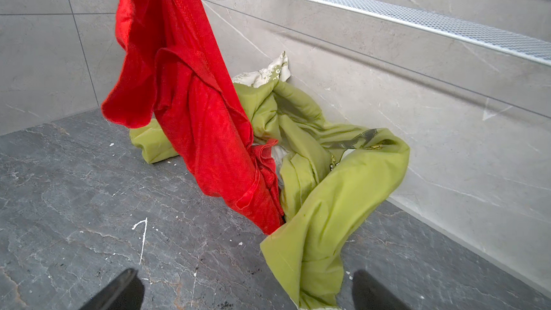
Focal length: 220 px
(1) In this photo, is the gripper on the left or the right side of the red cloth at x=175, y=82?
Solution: Right
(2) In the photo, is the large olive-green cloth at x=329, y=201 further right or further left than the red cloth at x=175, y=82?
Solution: Right
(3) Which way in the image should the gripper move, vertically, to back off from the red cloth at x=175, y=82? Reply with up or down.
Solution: Down
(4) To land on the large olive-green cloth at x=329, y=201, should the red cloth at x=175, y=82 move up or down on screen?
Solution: Down
